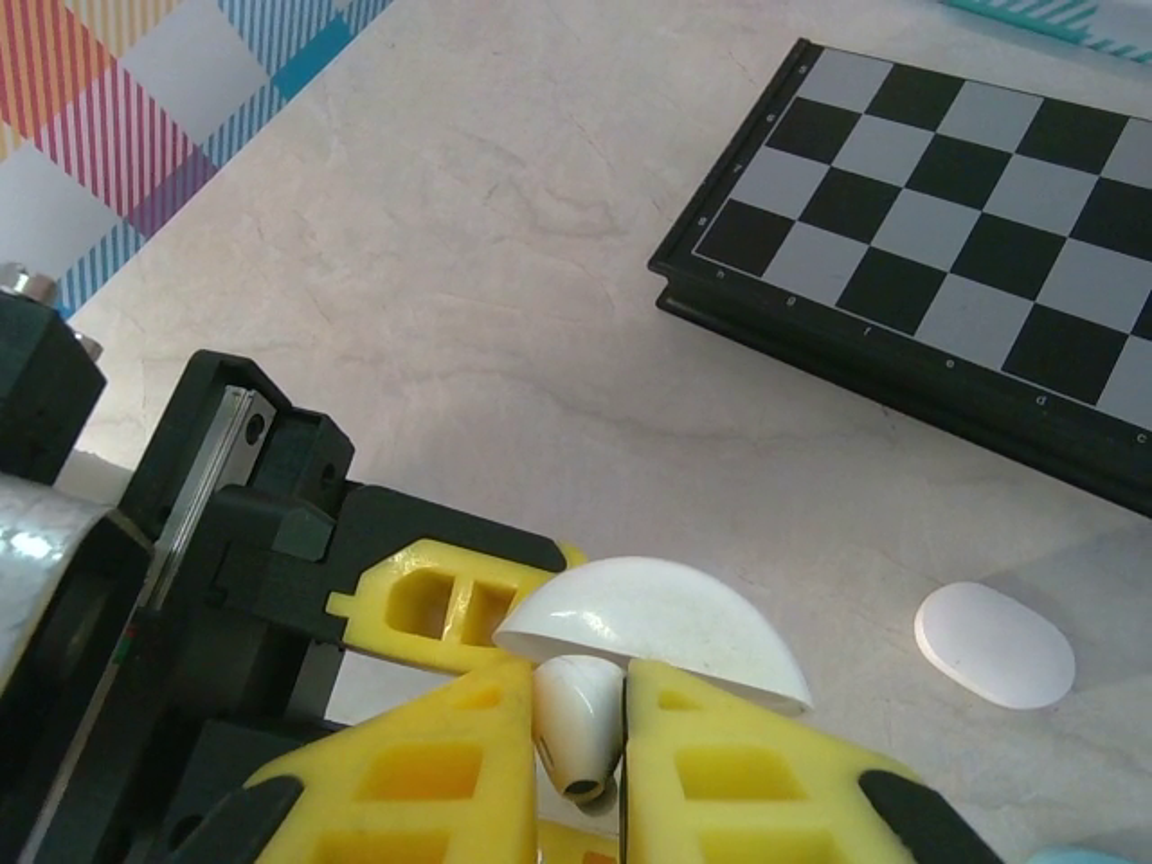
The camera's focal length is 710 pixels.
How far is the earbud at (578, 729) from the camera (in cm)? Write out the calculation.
Physical size ~ 1.7 cm
Edge pixels: (578, 656), (578, 805)
Size in pixels = 805 - 656 = 149 px
Distance from the camera = focal length * physical size / size in pixels = 710 * 1.7 / 149 = 8.1 cm
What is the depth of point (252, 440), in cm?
13.2
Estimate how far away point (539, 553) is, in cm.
12.2
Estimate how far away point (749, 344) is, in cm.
39.5
